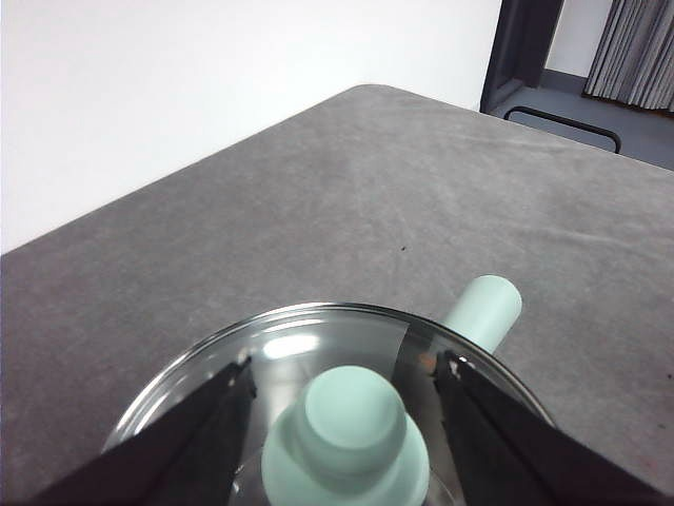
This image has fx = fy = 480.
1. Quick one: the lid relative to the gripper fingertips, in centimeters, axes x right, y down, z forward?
[-2.4, 1.0, 8.7]
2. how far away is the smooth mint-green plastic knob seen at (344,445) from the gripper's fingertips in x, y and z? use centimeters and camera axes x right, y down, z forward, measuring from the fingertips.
[-0.1, 2.0, 0.1]
